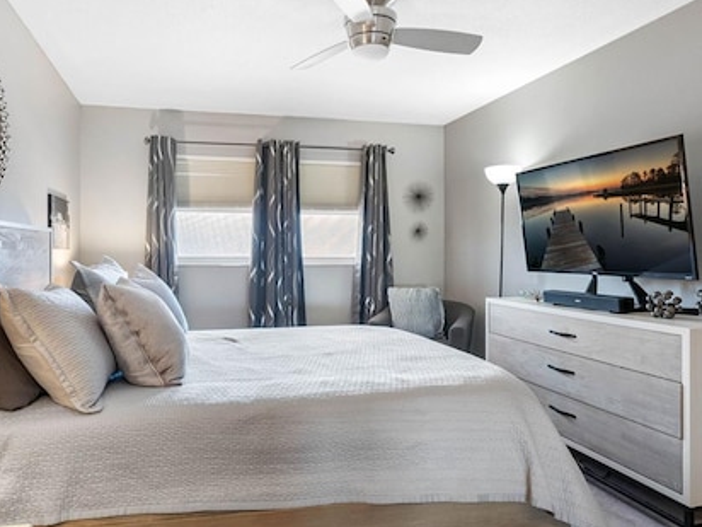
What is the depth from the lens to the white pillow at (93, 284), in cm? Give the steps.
Edges: (111, 258), (77, 294)
Real size across the view ≈ 22.3 cm
Size in pixels = √((111 − 77)² + (294 − 258)²) = 50 px
Focal length ≈ 490 px
Distance from the camera = focal length × real size / size in pixels = 490 × 22.3 / 50 = 218.5 cm
